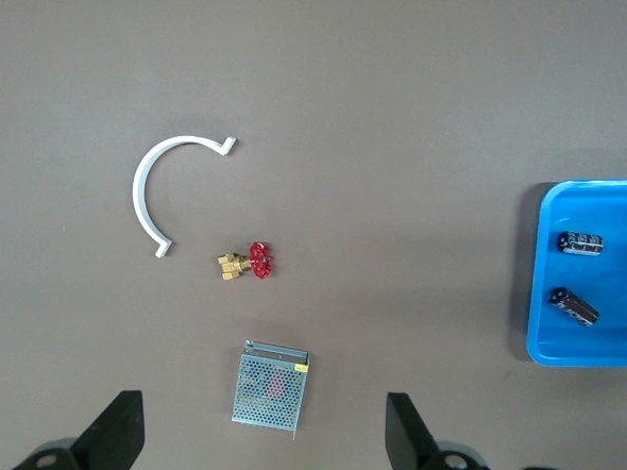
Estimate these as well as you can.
In the wrist view, how should the gripper be shifted to sit in line with the red-handled brass valve?
Left 7.0 cm and up 1.7 cm.
How far ahead of the fingertips, along the gripper's axis, is the red-handled brass valve?
42.6 cm.
